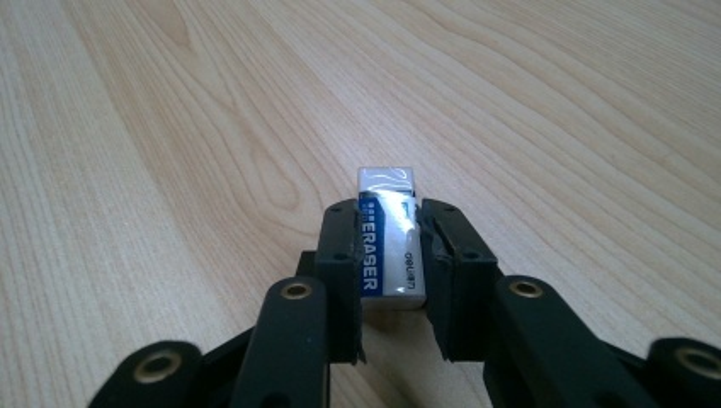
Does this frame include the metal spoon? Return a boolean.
false
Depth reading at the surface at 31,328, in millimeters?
102 mm
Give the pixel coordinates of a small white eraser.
390,247
